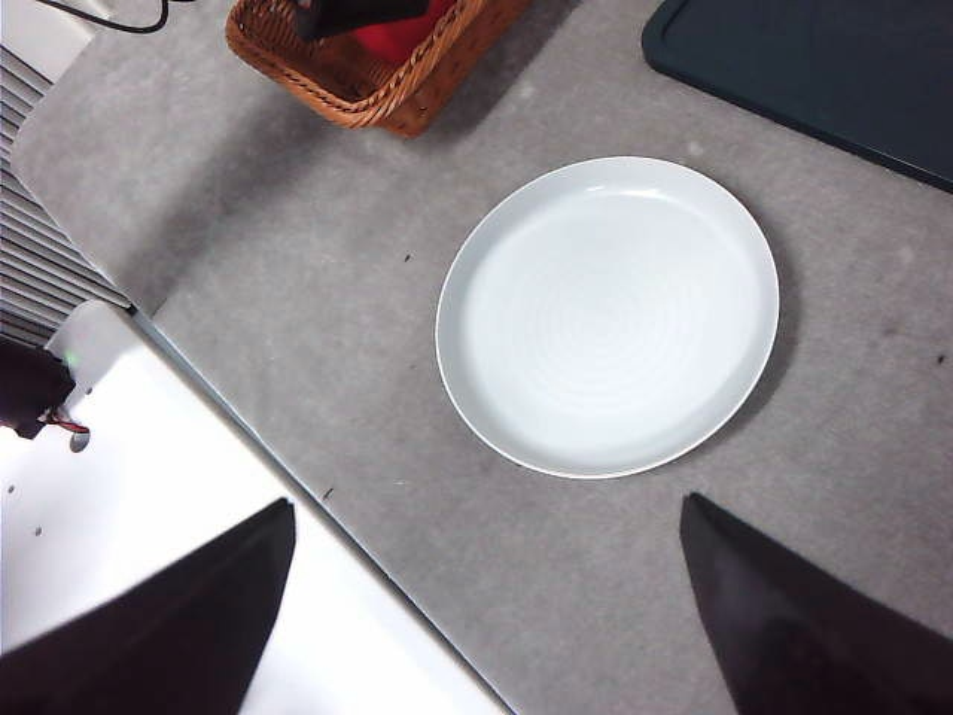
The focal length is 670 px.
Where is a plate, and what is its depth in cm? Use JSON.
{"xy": [606, 312], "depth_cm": 37.4}
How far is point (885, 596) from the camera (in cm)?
28.9
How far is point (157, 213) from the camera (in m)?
0.551
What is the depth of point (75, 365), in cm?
52.7
